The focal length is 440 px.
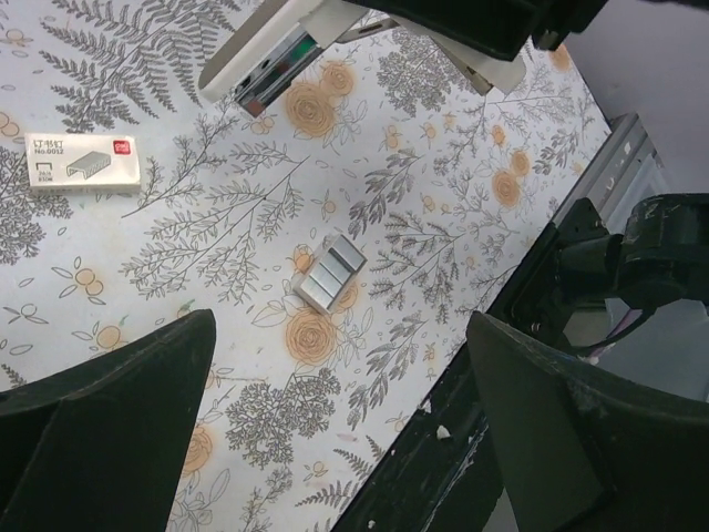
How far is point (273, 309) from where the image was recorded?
0.979ft

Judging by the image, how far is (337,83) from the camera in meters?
0.350

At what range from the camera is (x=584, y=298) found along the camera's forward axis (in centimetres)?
43.7

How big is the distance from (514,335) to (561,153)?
45.6 centimetres

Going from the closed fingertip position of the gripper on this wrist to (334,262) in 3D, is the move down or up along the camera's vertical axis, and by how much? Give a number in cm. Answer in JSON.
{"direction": "up", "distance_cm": 2.4}

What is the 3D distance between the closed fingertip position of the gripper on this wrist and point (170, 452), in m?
0.065

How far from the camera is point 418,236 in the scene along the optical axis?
37.2cm

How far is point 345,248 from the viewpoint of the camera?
1.049 ft

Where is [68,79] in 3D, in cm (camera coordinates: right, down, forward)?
(-16.4, -11.2, 25.3)

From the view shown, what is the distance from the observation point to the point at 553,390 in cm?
9.0

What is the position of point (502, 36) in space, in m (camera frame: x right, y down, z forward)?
(0.067, -0.100, 0.184)

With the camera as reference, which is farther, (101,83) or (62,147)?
(101,83)

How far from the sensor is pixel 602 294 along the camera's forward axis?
0.416 meters

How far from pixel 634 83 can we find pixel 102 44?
0.618 metres

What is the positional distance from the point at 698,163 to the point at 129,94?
2.254 ft

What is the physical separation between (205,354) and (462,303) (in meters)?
0.289

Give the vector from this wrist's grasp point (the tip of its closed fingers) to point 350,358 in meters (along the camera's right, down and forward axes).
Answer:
(0.005, 0.048, 0.175)

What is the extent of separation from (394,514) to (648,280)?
0.915ft

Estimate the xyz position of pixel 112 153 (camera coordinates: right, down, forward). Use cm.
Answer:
(-13.3, -6.6, 24.6)

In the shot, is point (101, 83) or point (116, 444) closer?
point (116, 444)

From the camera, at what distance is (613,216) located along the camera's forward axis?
1.756 feet

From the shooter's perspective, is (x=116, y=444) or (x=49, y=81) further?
(x=49, y=81)

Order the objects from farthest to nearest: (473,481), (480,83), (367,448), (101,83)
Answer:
(473,481), (367,448), (101,83), (480,83)

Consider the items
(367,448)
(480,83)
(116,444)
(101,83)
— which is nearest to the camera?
(116,444)

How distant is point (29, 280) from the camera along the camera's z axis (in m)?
0.231

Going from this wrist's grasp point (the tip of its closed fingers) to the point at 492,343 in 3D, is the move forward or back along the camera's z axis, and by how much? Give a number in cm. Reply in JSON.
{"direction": "back", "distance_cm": 2.3}

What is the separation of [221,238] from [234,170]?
0.162ft
